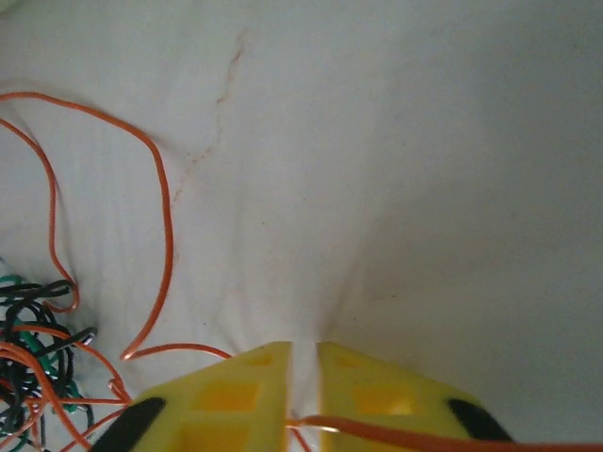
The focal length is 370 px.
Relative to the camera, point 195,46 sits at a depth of 0.086 m.
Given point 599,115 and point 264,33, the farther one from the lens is point 264,33.
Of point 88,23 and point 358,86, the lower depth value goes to point 358,86.
